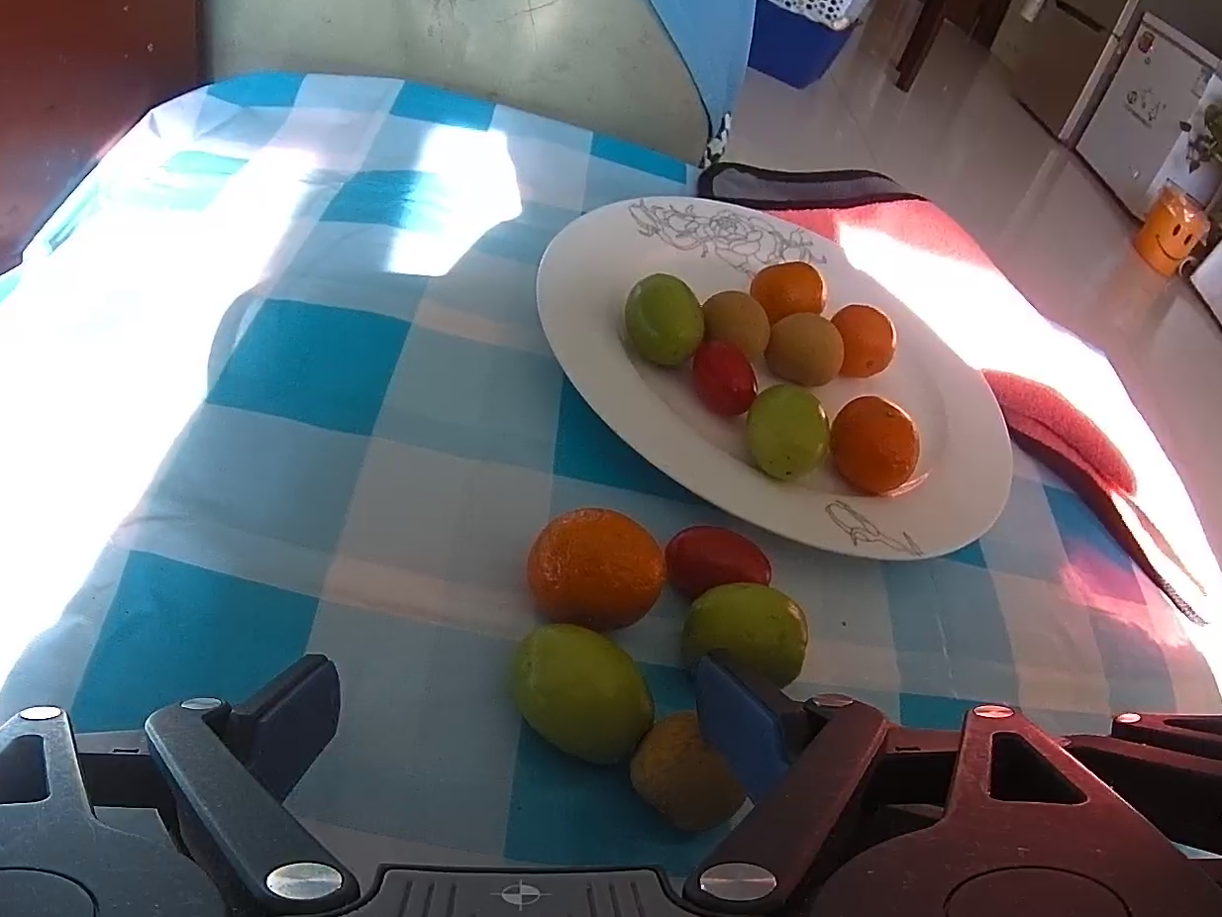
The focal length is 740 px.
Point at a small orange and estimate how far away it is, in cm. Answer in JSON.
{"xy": [596, 570], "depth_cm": 17.7}
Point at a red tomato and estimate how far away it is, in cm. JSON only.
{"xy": [722, 373], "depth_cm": 24.1}
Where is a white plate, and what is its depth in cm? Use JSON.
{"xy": [711, 244], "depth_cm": 31.7}
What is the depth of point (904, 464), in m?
0.225
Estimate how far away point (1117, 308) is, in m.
1.313
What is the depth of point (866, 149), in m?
1.376
